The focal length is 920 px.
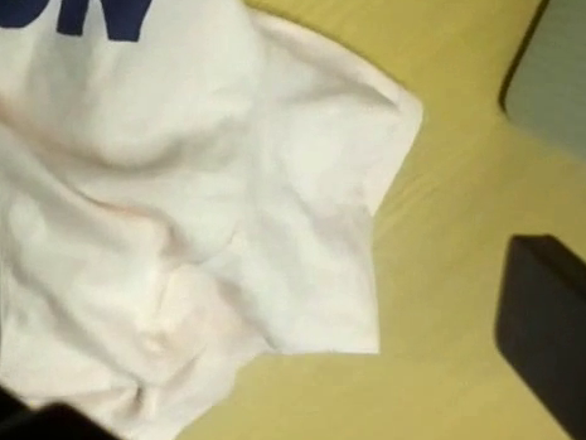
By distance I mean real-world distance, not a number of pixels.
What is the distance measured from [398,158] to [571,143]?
70mm

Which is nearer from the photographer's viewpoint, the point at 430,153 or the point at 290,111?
the point at 290,111

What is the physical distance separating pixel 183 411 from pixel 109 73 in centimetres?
19.2

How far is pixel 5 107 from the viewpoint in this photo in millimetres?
300

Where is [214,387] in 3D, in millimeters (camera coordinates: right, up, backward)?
(-37, -78, -438)

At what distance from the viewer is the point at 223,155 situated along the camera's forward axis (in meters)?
0.337

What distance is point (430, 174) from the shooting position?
463 millimetres

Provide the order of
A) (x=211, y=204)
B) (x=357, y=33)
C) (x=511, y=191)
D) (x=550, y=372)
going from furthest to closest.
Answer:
(x=511, y=191), (x=357, y=33), (x=211, y=204), (x=550, y=372)

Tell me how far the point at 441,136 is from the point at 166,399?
0.177 meters

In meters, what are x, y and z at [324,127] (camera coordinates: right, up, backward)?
(0.012, 0.037, -0.383)

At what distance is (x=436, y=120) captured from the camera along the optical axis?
45.0 cm

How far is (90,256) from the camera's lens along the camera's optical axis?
315mm

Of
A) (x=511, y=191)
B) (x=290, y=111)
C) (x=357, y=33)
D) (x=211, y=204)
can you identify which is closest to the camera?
(x=211, y=204)

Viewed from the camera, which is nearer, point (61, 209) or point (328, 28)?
point (61, 209)

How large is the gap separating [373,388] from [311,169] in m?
0.167

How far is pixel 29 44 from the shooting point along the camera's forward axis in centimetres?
29.2

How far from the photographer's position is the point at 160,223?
0.331m

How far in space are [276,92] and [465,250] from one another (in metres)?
0.179

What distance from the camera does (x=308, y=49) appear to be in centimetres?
39.1

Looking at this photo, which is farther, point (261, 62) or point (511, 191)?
point (511, 191)

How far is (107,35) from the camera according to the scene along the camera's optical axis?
0.959 ft

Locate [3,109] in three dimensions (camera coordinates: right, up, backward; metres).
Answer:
(-0.097, 0.037, -0.300)

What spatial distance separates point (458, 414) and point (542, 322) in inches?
16.11
